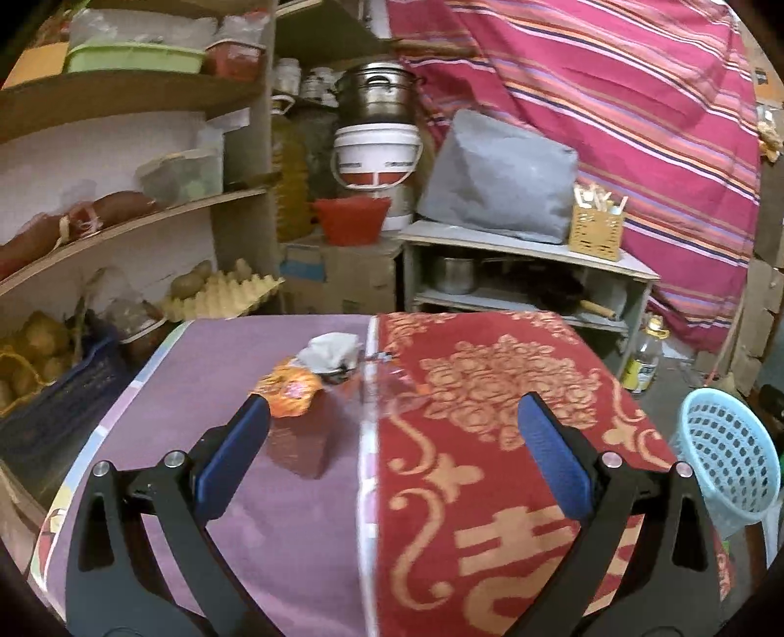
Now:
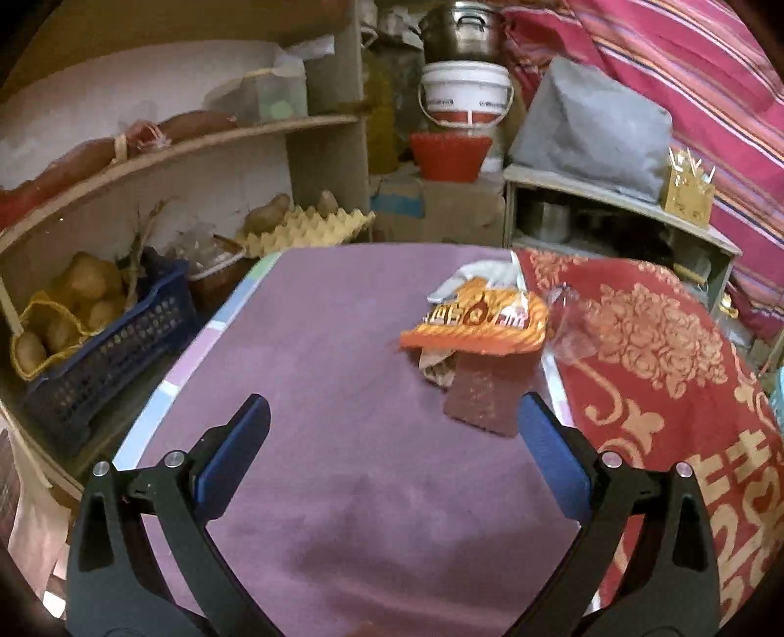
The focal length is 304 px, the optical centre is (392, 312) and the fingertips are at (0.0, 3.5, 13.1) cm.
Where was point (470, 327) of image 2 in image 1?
[270, 395]
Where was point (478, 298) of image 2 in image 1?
[281, 373]
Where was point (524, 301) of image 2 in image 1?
[305, 376]
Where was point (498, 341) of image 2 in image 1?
[280, 407]
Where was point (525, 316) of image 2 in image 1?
[302, 389]
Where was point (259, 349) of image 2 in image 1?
[167, 403]
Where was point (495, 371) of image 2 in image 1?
[292, 429]
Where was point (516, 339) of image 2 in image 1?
[291, 406]
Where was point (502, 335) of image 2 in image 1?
[283, 403]
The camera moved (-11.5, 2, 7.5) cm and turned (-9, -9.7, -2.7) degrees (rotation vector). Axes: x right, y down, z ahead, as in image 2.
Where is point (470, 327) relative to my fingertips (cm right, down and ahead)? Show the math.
Match in image 1: (270, 395)
Lens distortion: too large to triangulate
Depth ≈ 18.8 cm
Right of the camera = (x − centre x) × depth ÷ focal length = (470 − 392) × 18.8 ÷ 304 = 4.8 cm
Down from the camera = (y − centre y) × depth ÷ focal length = (327 − 312) × 18.8 ÷ 304 = 0.9 cm
Offset = (right, down, depth) − fingertips = (4.8, 0.9, 18.8) − (0.0, 3.5, 13.1) = (4.8, -2.6, 5.7) cm
Would closing now pinch that exact spot? no
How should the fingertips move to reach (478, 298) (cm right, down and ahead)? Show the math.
Match in image 1: (281, 373)
Lens distortion: too large to triangulate
Depth ≈ 19.8 cm
Right of the camera ≈ 5.8 cm
Down from the camera ≈ -0.9 cm
Offset = (right, down, depth) − fingertips = (5.8, -0.9, 19.8) − (0.0, 3.5, 13.1) = (5.8, -4.4, 6.7) cm
Would closing now pinch that exact spot? no
